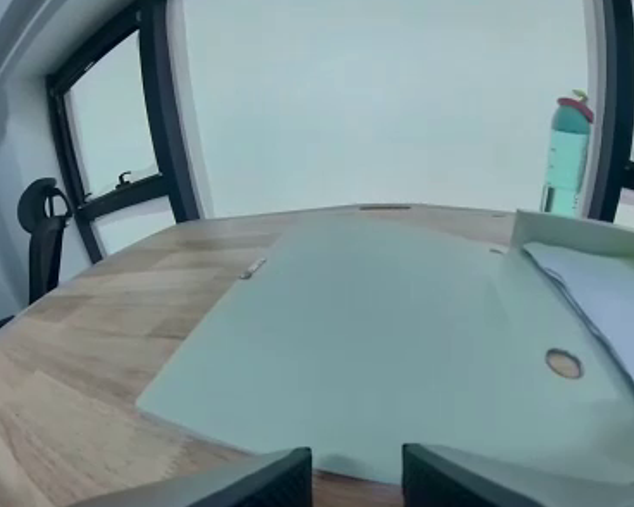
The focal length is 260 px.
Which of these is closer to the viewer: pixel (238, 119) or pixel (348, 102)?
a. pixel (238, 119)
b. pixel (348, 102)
b
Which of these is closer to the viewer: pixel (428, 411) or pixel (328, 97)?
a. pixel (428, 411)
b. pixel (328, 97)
a
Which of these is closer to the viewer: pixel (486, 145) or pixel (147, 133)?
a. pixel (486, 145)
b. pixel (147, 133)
a
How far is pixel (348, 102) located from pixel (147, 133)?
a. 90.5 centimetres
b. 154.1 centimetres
a
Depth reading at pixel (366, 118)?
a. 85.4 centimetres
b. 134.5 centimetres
a
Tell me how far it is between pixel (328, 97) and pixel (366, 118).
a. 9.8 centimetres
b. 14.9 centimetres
b
